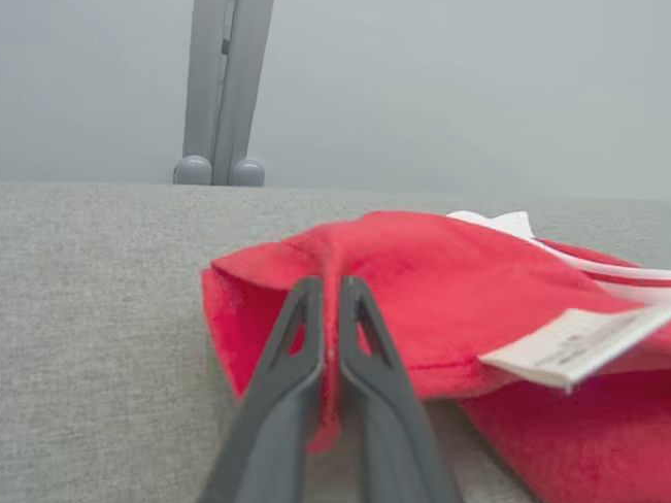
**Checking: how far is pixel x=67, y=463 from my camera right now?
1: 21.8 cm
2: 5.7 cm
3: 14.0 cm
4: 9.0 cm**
3

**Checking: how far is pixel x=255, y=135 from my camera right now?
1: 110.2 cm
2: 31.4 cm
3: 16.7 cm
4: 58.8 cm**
4

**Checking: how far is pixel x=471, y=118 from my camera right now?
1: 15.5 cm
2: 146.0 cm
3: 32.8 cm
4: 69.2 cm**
4

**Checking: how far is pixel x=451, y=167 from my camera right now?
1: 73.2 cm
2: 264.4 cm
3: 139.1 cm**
1

